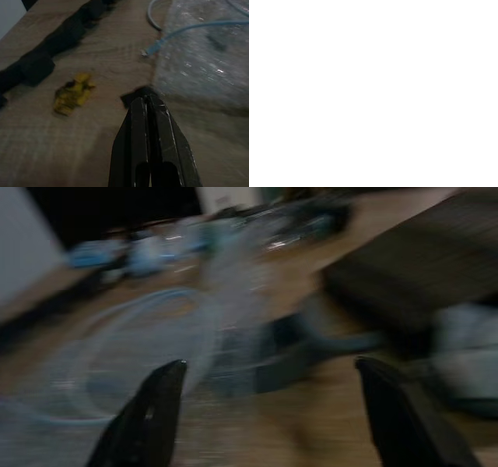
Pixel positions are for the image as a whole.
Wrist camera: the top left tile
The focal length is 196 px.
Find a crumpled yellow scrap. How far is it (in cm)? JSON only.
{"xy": [73, 94], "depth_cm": 17.8}
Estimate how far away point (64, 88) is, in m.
0.185
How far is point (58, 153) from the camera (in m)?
0.142
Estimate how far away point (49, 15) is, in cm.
32.6
